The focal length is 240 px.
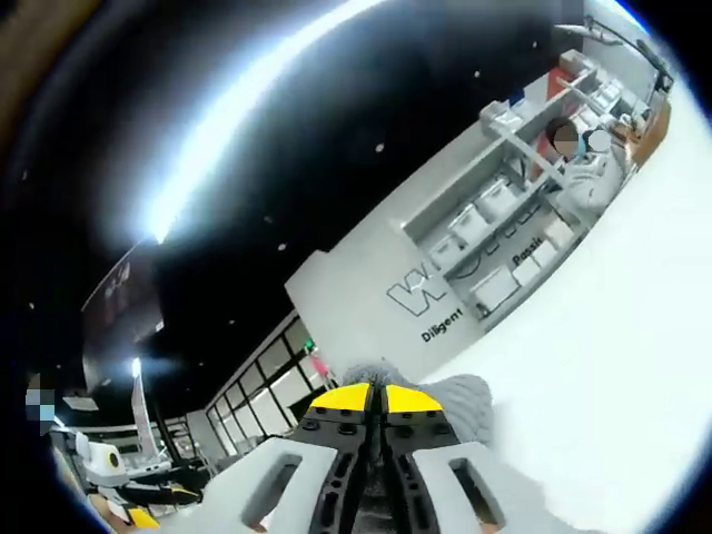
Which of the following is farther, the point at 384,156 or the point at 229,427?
the point at 229,427

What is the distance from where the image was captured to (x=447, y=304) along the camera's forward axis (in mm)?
2443

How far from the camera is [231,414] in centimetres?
437.3

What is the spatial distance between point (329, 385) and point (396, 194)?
2.499m

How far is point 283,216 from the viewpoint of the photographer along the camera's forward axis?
2340 mm

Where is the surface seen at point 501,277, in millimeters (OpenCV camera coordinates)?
(1168, -6, 1873)

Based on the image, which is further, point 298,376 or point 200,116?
point 298,376

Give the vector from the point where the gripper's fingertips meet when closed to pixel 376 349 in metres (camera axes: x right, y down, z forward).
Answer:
(0.067, 0.789, 2.563)

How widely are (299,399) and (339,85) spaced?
4424 millimetres

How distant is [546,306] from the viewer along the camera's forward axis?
0.421 m

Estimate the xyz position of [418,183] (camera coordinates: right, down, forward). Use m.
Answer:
(0.616, -1.200, 2.761)

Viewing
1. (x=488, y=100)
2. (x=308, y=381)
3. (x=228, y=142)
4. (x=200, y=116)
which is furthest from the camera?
(x=308, y=381)

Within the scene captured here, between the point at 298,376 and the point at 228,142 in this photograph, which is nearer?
the point at 228,142

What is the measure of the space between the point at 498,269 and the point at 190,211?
280.8 centimetres

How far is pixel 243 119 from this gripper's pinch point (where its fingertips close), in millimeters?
1980

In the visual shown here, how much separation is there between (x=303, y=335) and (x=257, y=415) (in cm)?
238.9

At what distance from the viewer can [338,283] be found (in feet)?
9.890

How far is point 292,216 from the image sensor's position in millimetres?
2413

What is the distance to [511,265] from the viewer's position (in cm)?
217.8

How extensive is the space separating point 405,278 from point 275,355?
2.913m

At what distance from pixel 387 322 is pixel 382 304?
0.220 m

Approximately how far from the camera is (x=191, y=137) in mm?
1124

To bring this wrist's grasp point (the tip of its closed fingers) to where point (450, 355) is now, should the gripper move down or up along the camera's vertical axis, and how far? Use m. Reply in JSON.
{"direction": "down", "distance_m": 0.782}

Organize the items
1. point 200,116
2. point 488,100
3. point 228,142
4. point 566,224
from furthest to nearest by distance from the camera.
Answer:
point 488,100
point 566,224
point 228,142
point 200,116

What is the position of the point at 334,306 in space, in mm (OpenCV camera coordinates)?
(-453, 361, 2970)

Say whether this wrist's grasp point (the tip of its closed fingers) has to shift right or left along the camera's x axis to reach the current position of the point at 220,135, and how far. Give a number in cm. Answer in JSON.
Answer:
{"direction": "left", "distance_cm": 114.5}

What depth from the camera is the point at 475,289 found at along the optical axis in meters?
1.950
